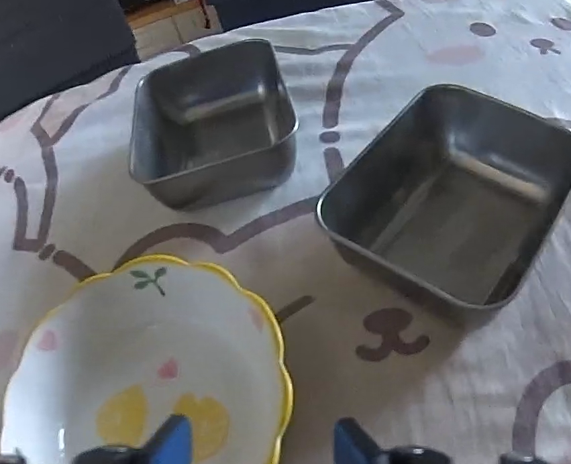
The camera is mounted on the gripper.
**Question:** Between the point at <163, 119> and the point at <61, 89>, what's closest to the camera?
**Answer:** point at <163, 119>

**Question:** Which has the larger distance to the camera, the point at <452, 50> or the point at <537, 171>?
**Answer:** point at <452, 50>

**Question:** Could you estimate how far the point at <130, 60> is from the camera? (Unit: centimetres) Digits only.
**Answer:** 87.7

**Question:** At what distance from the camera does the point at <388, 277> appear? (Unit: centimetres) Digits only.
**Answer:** 24.2

